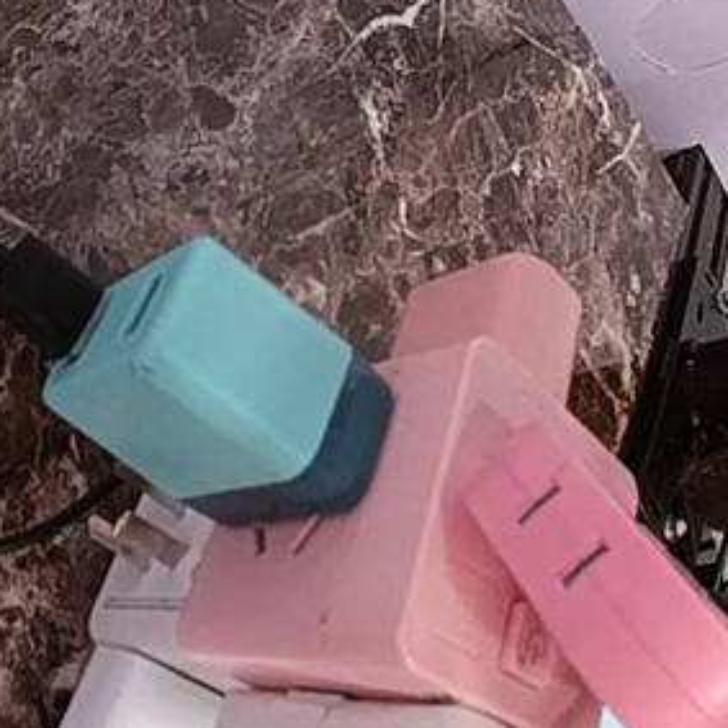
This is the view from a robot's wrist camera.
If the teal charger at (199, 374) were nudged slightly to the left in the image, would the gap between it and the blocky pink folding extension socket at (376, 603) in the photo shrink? No
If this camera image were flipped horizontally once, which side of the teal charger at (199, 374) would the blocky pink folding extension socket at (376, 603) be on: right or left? Left
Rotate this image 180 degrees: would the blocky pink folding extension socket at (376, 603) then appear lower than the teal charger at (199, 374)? No
